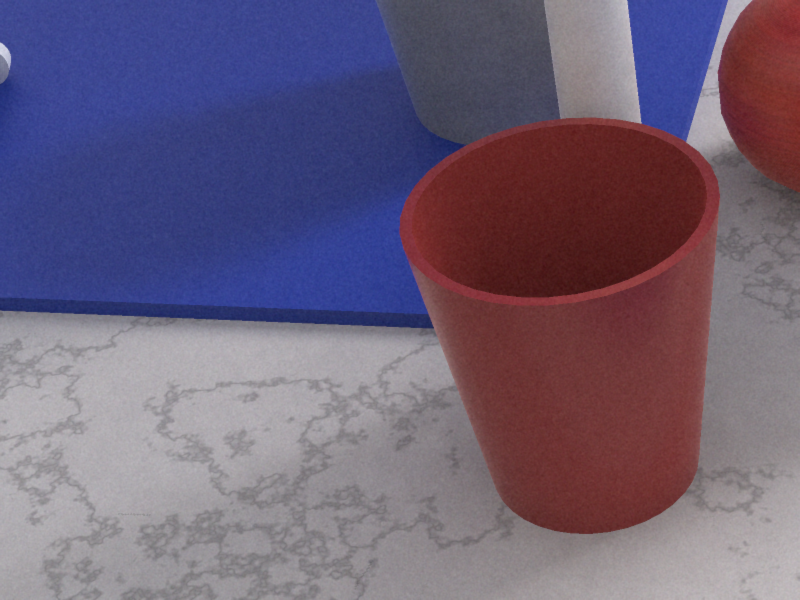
1. camera to the cup at (585, 363) distance pls
In cm, please. Roughly is fine.
Approximately 52 cm.
2. camera to point (687, 217) distance pls
In cm, please. Roughly is fine.
Approximately 55 cm.
3. camera to point (571, 492) distance pls
In cm, please. Roughly is fine.
Approximately 55 cm.
4. camera to point (702, 256) distance pls
In cm, please. Roughly is fine.
Approximately 52 cm.
5. camera to point (526, 484) distance pls
In cm, please. Roughly is fine.
Approximately 56 cm.
6. camera to point (582, 511) distance pls
In cm, please. Roughly is fine.
Approximately 56 cm.
